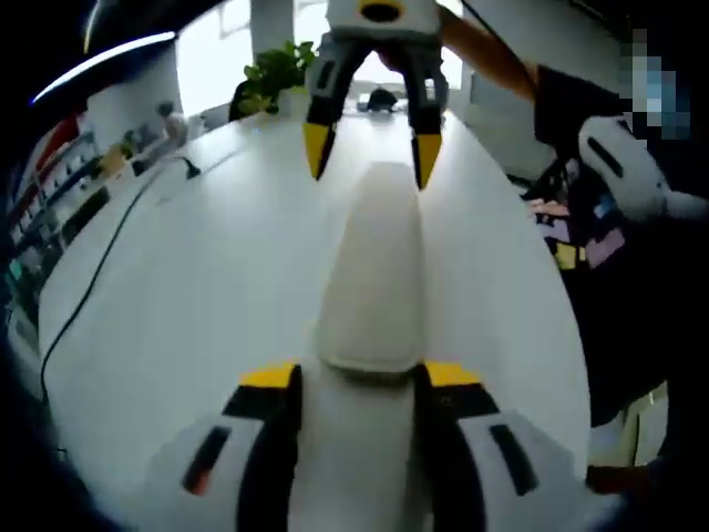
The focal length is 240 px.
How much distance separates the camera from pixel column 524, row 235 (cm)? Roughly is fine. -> 21cm
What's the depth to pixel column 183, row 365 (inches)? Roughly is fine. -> 4in
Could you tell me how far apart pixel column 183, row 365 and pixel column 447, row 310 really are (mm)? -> 192mm
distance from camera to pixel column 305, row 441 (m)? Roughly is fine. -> 0.09m
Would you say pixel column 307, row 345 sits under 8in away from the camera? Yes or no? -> yes
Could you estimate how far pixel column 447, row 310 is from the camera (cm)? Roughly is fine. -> 15cm
